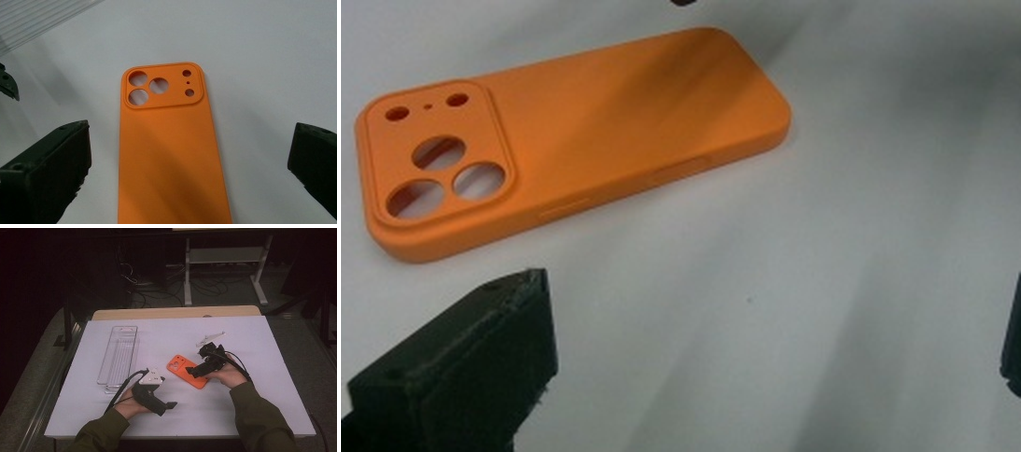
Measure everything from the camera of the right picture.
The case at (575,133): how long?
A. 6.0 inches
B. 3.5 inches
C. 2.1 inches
A. 6.0 inches

